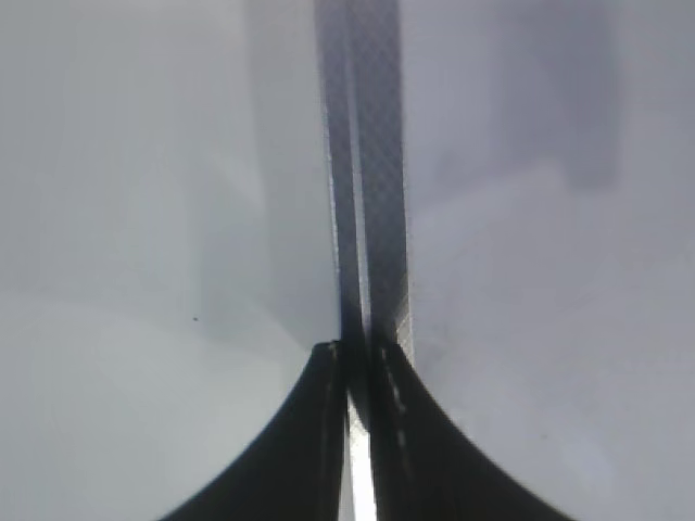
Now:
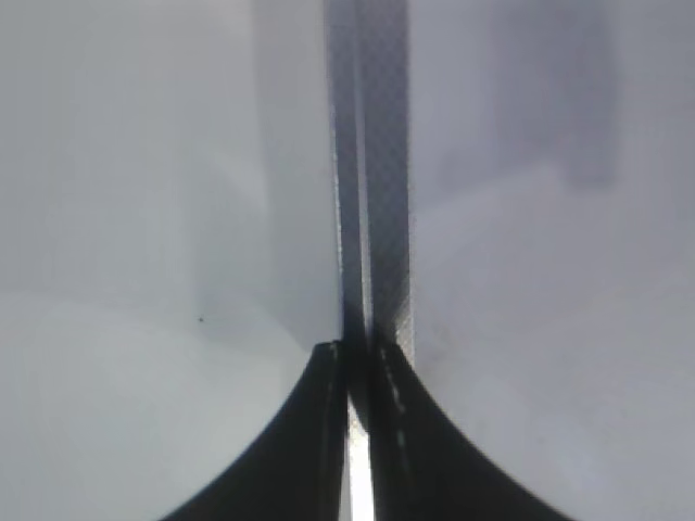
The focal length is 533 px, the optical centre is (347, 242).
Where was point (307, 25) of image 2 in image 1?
[303, 23]
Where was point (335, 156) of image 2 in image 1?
[332, 155]
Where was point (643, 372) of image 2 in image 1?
[643, 370]
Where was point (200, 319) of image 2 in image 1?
[197, 318]
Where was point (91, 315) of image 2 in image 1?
[91, 314]
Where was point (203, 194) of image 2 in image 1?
[200, 194]
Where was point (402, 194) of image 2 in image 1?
[399, 193]
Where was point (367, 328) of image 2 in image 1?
[366, 327]
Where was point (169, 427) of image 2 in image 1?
[169, 425]
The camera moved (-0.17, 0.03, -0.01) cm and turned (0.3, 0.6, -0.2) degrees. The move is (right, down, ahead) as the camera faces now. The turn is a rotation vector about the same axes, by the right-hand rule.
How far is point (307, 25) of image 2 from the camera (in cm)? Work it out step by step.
Match in image 1: (303, 23)
Lens distortion: small
Without the rotation = (303, 23) rotated by (-0.3, -0.6, 0.2) degrees = (298, 26)
Shift in x = 298 - 307 = -9 px, too small to triangulate
Estimated depth ≈ 10.7 cm
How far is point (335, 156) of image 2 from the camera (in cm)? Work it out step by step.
Match in image 1: (332, 155)
Lens distortion: small
Without the rotation = (332, 155) rotated by (-0.3, -0.6, 0.2) degrees = (327, 158)
Shift in x = 327 - 335 = -8 px, too small to triangulate
Estimated depth ≈ 11.4 cm
